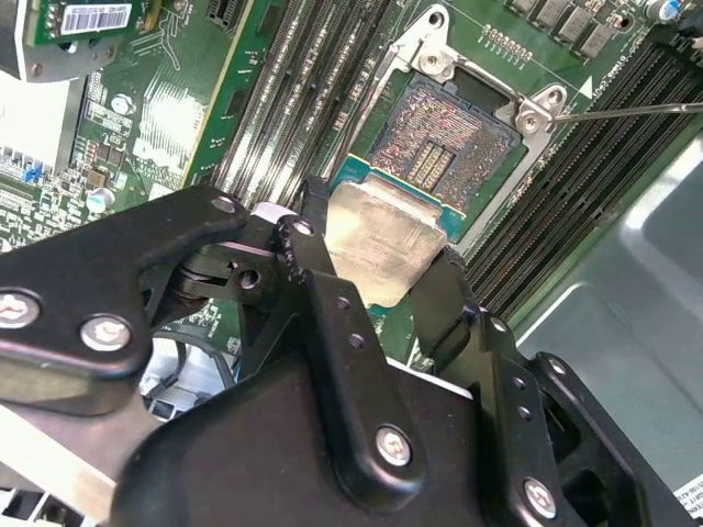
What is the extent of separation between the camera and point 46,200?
0.630ft

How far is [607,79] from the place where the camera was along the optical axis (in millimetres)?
166

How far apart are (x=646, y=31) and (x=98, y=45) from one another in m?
0.187

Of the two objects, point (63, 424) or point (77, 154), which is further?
point (77, 154)

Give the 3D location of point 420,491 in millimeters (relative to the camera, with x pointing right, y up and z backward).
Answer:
(10, -32, -60)

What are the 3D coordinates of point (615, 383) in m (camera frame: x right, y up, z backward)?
(0.104, -0.048, -0.169)

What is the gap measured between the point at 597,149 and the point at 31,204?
246 millimetres

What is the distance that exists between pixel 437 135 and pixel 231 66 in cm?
8.3

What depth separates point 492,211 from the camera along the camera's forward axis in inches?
7.65

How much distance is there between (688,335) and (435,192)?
10.5 cm

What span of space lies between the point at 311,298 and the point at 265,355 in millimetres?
20

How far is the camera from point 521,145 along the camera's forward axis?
0.179 meters

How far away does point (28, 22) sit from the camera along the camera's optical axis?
0.095 meters

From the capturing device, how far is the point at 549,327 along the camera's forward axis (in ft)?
0.698

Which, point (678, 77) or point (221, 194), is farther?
point (678, 77)

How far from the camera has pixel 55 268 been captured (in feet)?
0.213

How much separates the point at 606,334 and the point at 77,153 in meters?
0.235

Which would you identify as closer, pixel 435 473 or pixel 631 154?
pixel 435 473

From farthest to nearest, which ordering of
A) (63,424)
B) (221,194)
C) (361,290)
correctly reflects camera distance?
1. (361,290)
2. (221,194)
3. (63,424)

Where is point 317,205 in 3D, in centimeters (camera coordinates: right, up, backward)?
(-0.9, 1.6, -12.6)

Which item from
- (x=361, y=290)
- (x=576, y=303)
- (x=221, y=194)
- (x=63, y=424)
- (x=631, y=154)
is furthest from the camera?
(x=576, y=303)

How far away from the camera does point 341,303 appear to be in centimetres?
8.7

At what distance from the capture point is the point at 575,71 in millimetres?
165
